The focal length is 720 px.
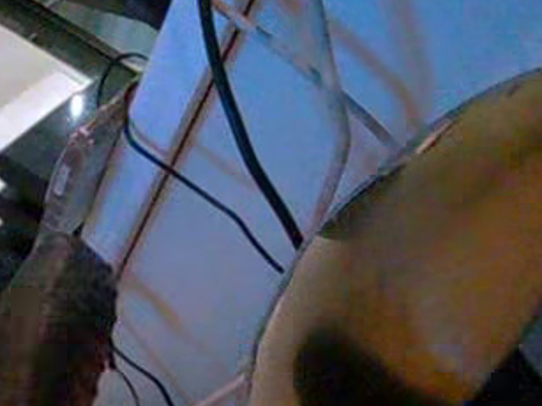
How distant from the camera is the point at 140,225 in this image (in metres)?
0.526

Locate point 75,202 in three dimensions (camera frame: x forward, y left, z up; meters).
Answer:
(0.474, 0.136, 0.001)

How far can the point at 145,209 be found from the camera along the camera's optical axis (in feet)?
1.673

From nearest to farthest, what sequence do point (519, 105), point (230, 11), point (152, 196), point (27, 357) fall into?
point (27, 357) < point (519, 105) < point (230, 11) < point (152, 196)

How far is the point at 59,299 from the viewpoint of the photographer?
0.262 feet

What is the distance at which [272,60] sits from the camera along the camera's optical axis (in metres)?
0.415

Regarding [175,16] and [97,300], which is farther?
[175,16]

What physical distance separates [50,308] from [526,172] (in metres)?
0.057

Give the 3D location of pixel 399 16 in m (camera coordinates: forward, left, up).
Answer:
(0.382, -0.065, 0.097)

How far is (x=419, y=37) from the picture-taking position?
0.386m

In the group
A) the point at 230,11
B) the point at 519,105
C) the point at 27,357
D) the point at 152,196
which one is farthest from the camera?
the point at 152,196

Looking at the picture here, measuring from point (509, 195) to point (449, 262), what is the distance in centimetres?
1.0

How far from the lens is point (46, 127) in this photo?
25.23 inches

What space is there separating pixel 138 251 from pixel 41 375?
0.487 m

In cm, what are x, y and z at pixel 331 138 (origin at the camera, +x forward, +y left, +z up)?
(42.7, -3.3, 3.8)

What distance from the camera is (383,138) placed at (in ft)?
1.384

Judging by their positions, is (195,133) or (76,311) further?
(195,133)

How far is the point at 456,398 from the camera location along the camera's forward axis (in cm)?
8.2

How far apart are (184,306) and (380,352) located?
49.3cm

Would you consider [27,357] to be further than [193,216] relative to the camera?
No

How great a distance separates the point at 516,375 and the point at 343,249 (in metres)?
0.023

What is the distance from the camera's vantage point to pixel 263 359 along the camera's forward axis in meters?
0.087
